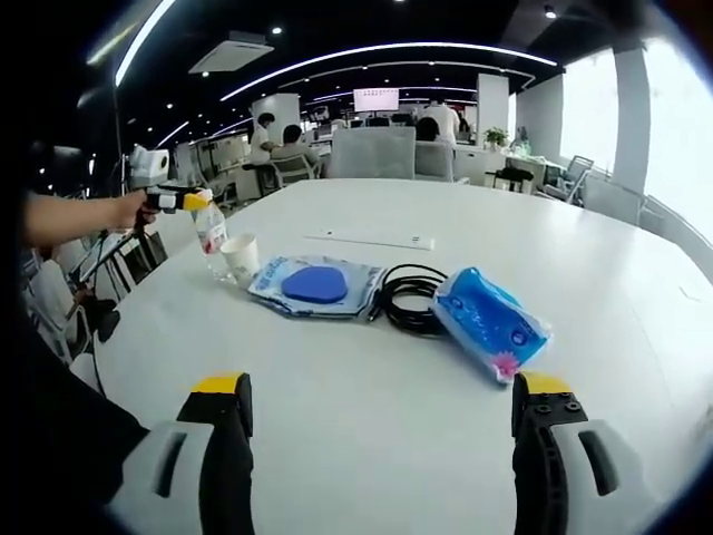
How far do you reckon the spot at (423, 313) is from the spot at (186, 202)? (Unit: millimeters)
The distance is about 416 millimeters.
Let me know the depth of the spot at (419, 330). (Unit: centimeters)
I'd estimate 29.7 centimeters.
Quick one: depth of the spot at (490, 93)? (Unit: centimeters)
Roughly 380.1 centimeters.
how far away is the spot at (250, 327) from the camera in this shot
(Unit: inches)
It's about 12.4 inches away.
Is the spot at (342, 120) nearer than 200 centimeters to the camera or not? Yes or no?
No
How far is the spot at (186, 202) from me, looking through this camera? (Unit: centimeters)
Maybe 28.8 centimeters.
